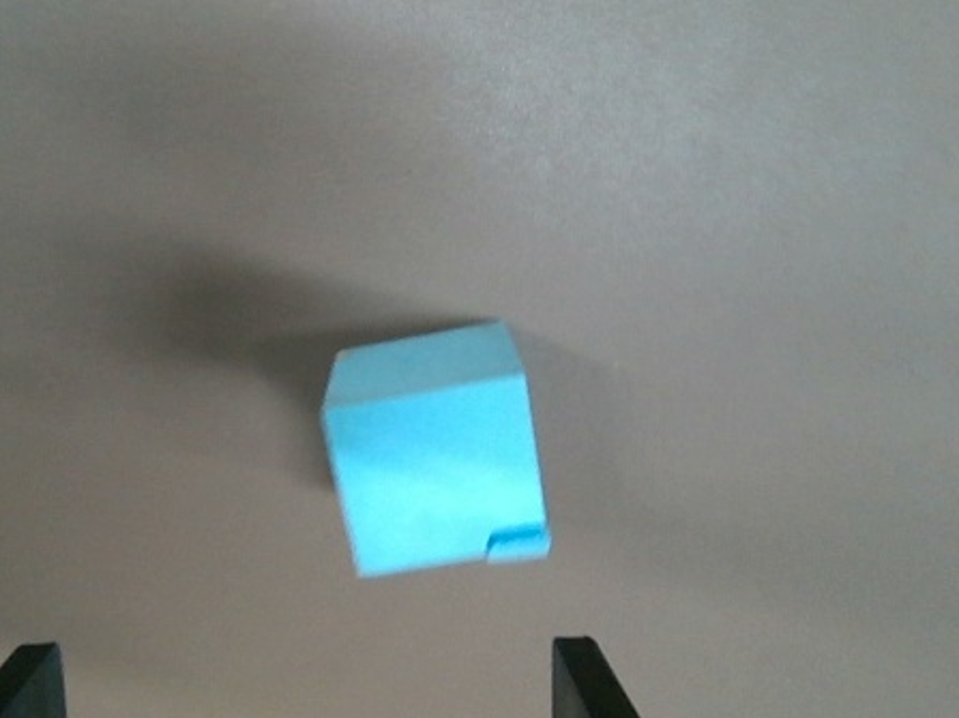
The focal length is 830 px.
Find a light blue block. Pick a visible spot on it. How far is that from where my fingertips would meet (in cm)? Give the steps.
Where the fingertips would meet: at (311, 650), depth ≈ 16.4 cm
Light blue block: at (430, 431), depth ≈ 25.4 cm
Forward = object depth − fingertip depth = 25.4 − 16.4 = 9.0 cm
Right of the fingertips ≈ 3.0 cm
Down from the fingertips ≈ -3.4 cm
Distance = √(forward² + right² + down²) = √(9.0² + 3.0² + (-3.4)²) = 10.1 cm
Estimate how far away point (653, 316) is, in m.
0.294
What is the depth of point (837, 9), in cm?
26.0
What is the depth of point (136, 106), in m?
0.279
